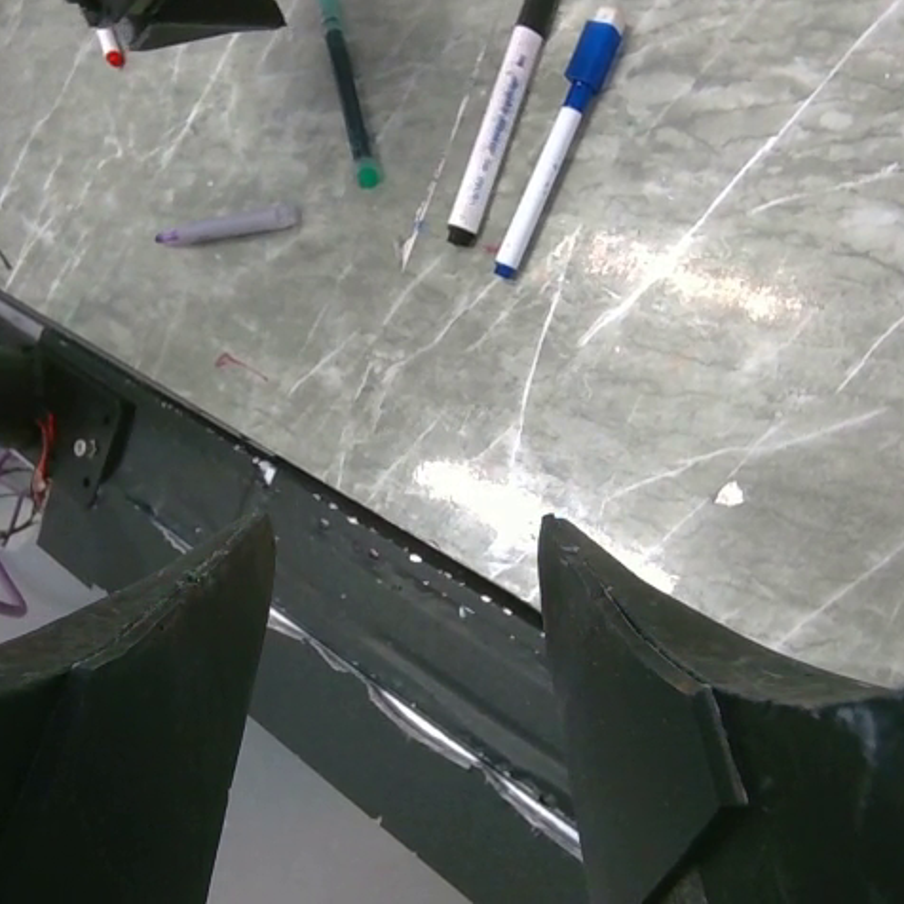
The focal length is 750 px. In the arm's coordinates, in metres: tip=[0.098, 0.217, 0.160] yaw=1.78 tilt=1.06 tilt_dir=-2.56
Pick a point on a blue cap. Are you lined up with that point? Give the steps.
Blue cap: at (601, 38)
Spot straight below the gripper: (644, 519)
Error right in the image ≈ -0.010 m
Error up in the image ≈ 0.185 m
Image right, in the arm's axes = (cos(yaw), sin(yaw)) = (cos(1.78), sin(1.78)) = (-0.208, 0.978)
Image up, in the arm's axes = (-sin(yaw), cos(yaw)) = (-0.978, -0.208)
Move = error right × image right + error up × image up = -0.010 × (-0.208, 0.978) + 0.185 × (-0.978, -0.208) = (-0.179, -0.048) m
Goal = tip + move = (0.098, 0.217) + (-0.179, -0.048) = (-0.081, 0.169) m
Length of the move = √((-0.179)² + (-0.048)²) = 0.185 m
Lined up (within 0.02 m)? 0.185 ≥ 0.02, so no
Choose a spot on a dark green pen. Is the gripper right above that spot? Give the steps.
Dark green pen: at (361, 135)
Spot straight below the gripper: (644, 519)
Error right in the image ≈ -0.130 m
Error up in the image ≈ 0.180 m
Image right, in the arm's axes = (cos(yaw), sin(yaw)) = (cos(1.78), sin(1.78)) = (-0.208, 0.978)
Image up, in the arm's axes = (-sin(yaw), cos(yaw)) = (-0.978, -0.208)
Move = error right × image right + error up × image up = -0.130 × (-0.208, 0.978) + 0.180 × (-0.978, -0.208) = (-0.149, -0.165) m
Goal = tip + move = (0.098, 0.217) + (-0.149, -0.165) = (-0.051, 0.052) m
Length of the move = √((-0.149)² + (-0.165)²) = 0.222 m
Lined up (within 0.02 m)? 0.222 ≥ 0.02, so no
